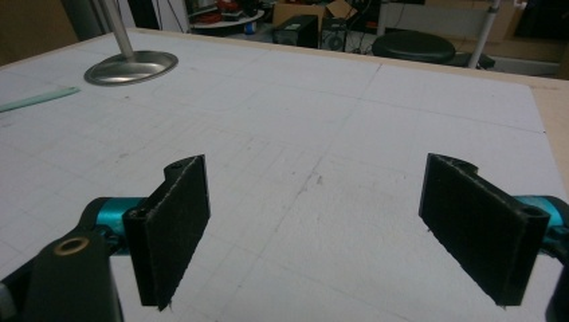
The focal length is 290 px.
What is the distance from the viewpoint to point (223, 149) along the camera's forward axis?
29.7cm

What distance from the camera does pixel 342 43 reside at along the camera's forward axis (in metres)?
1.830

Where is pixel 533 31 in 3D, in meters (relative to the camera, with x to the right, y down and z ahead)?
(1.723, -0.893, 2.007)

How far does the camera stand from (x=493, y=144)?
29.0cm

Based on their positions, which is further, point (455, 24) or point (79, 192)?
point (455, 24)

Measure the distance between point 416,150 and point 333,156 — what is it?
3.23 inches

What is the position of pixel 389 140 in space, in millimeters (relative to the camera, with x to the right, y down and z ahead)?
(108, -21, 299)

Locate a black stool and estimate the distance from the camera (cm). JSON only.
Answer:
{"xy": [412, 44], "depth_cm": 114.6}

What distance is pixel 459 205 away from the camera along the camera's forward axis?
84mm

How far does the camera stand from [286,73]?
1.461ft

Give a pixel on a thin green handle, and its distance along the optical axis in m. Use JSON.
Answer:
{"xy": [36, 99], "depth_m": 0.403}

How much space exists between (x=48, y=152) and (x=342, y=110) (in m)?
0.326

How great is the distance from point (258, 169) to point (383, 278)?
0.455ft

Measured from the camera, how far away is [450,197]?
0.088 metres

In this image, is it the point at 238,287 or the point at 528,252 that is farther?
the point at 238,287

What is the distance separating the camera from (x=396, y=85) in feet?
1.315

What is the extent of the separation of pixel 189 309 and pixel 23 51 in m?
1.989

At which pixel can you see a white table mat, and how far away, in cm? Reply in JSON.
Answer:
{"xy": [375, 134], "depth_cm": 30.9}

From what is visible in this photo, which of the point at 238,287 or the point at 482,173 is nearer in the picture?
the point at 238,287

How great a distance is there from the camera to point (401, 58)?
43.14 inches
